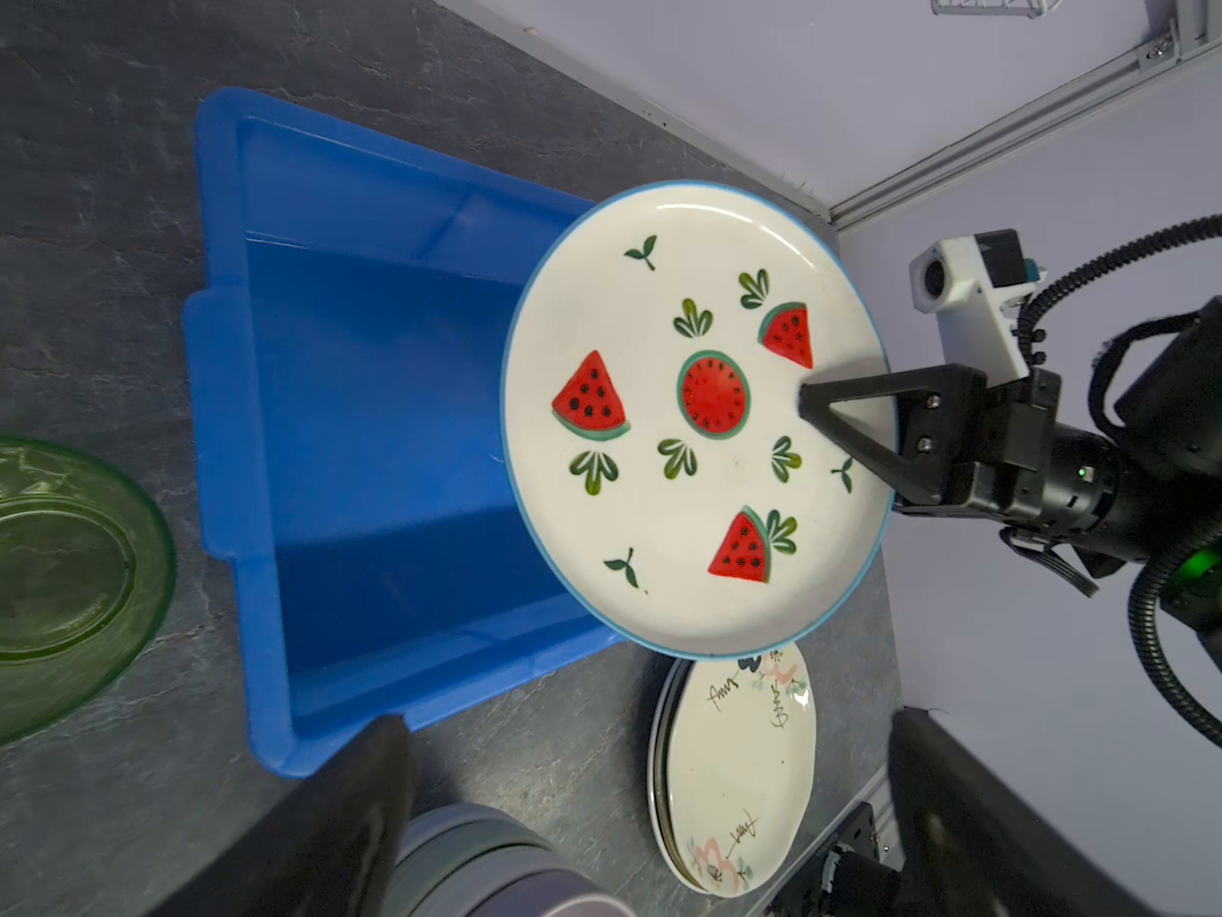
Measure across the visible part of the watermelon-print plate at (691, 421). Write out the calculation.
True span ≈ 19.9 cm
Edges: (685, 183), (705, 657)
Span in the image = √((705 - 685)² + (657 - 183)²) = 474 px
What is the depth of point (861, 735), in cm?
63.8
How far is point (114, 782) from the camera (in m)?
0.219
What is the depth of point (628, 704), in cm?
40.6
